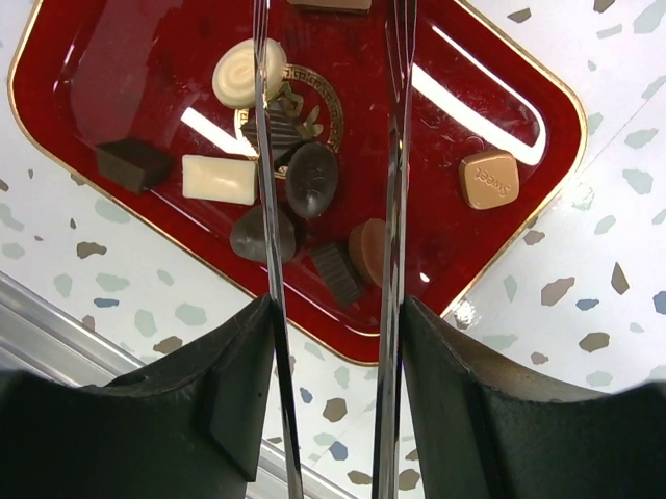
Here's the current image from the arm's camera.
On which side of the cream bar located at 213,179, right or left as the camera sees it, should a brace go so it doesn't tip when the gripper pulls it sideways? right
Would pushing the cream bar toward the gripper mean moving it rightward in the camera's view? yes
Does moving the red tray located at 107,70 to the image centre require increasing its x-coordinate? yes
